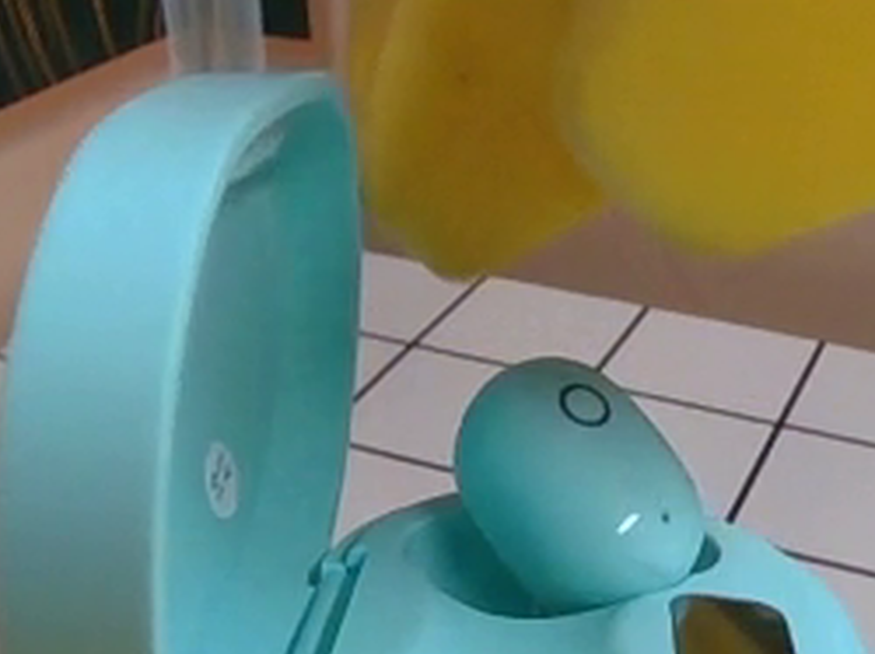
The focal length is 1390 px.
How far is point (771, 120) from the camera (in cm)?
7.6
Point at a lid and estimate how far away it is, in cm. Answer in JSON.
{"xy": [131, 386], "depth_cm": 6.7}
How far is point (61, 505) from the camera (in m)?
0.068
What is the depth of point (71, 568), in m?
0.069
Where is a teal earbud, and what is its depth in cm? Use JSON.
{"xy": [582, 498], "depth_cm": 9.4}
